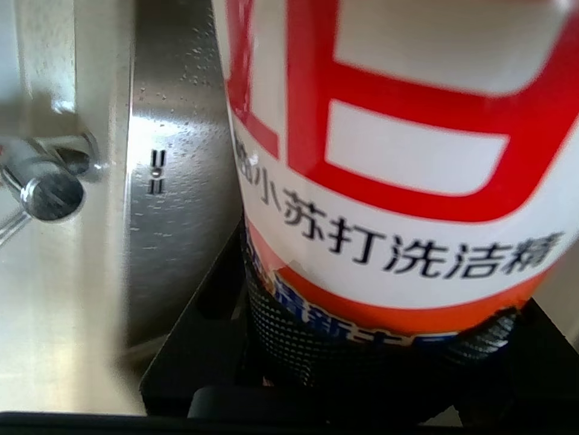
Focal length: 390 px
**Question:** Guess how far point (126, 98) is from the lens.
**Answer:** 0.375m

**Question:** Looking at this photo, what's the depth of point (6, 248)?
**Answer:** 0.453m

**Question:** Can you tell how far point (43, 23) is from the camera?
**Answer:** 0.386m

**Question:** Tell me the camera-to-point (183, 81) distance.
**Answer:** 0.402m

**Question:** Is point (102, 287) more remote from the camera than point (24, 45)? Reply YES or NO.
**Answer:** YES

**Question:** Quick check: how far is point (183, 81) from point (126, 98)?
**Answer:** 0.058m

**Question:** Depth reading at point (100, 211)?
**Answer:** 0.411m

